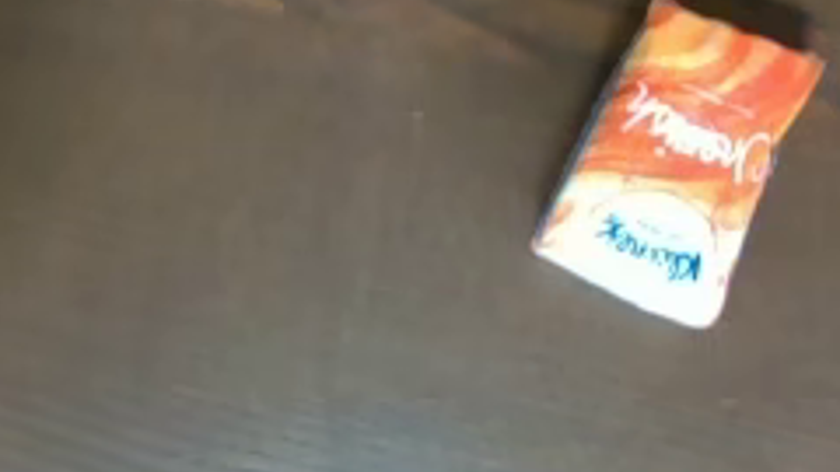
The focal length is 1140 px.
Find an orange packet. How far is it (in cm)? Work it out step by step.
Location: (642, 232)
Edge pixels: (619, 295), (731, 31)
Size in pixels = √((731 - 619)² + (295 - 31)²) = 287 px
True size ≈ 7.2 cm
Distance from the camera = focal length × true size / size in pixels = 1140 × 7.2 / 287 = 28.6 cm
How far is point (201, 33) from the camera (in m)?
0.332
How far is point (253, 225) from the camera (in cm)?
33.1
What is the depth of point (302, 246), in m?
0.330
